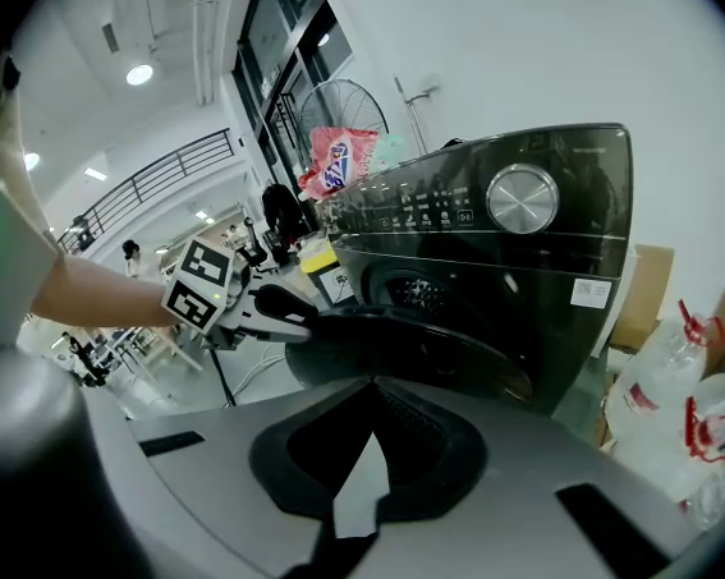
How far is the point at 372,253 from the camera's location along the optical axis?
386mm

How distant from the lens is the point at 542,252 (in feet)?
0.469

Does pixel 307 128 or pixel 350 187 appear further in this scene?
pixel 307 128

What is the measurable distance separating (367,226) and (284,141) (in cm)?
338.1

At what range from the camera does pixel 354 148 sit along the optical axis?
38.2cm

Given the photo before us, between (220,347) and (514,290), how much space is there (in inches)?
15.38

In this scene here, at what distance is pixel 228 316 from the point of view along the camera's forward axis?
20.6 cm

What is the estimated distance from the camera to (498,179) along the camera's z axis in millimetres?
137

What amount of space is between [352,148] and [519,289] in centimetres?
43.9

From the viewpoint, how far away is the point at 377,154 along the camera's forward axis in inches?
14.59

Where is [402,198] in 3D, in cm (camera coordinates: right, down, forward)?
(5.4, -12.6, 24.5)

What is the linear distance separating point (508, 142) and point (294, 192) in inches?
141.00

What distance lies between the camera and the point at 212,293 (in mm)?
178

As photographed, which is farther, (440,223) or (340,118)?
(340,118)

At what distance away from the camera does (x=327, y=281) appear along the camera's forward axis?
1.157m

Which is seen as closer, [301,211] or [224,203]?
[301,211]

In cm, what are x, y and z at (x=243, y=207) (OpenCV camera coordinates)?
(-325.5, -218.3, 455.7)
